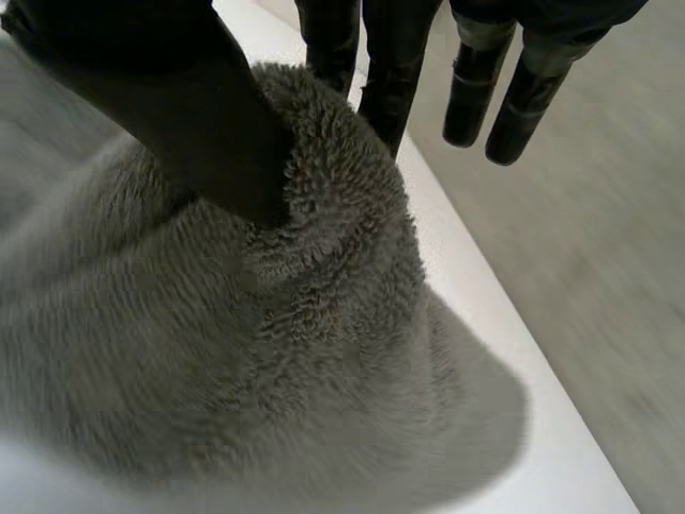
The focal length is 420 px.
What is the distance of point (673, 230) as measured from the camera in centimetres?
51.9

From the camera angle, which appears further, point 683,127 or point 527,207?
point 527,207

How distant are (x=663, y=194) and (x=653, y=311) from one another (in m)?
0.149

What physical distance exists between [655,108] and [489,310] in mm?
345

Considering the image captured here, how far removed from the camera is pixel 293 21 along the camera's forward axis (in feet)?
2.526

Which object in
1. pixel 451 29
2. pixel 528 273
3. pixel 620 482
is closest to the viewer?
pixel 620 482

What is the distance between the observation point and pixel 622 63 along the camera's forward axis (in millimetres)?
591

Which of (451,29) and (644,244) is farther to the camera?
(451,29)

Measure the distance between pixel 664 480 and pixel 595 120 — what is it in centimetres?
47.2

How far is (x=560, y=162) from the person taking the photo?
2.070 feet

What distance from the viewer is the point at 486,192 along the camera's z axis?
71.0 cm

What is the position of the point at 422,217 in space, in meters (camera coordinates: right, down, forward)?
(0.125, -0.053, 0.633)

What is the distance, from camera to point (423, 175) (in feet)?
2.465

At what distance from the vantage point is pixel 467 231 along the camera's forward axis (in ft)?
2.330

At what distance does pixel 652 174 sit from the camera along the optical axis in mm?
544

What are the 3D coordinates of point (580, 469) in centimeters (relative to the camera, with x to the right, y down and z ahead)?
(27.5, 24.6, 47.4)

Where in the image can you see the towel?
(269, 365)

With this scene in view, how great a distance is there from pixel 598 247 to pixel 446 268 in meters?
0.211
